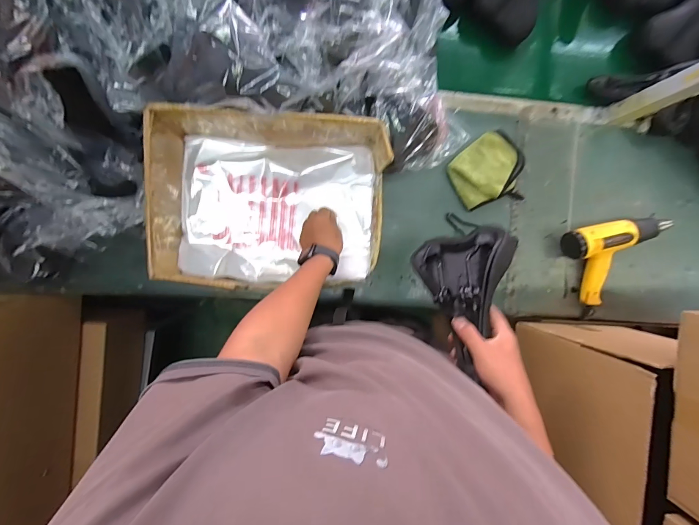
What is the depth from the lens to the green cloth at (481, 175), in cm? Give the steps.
Edges: (486, 132), (486, 204)
Physical span across the line of sight ~ 17.5 cm
Span in the image = 204 - 132 = 72 px
Focal length ~ 330 px
Depth = focal length * physical span / span in the image = 330 * 17.5 / 72 = 80.2 cm
